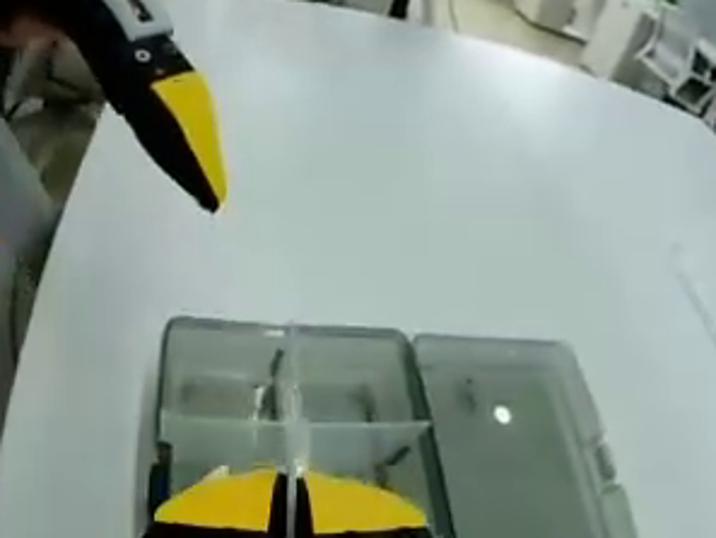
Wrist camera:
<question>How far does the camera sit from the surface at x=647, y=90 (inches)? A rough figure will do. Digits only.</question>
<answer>128</answer>
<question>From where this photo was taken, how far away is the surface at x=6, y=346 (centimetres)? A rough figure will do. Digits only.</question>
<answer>24</answer>
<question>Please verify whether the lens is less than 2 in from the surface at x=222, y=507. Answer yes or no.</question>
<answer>No.</answer>
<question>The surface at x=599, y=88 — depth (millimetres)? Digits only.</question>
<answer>822</answer>
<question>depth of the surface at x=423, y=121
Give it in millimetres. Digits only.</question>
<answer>505</answer>
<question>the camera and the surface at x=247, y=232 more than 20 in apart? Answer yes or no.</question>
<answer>No.</answer>
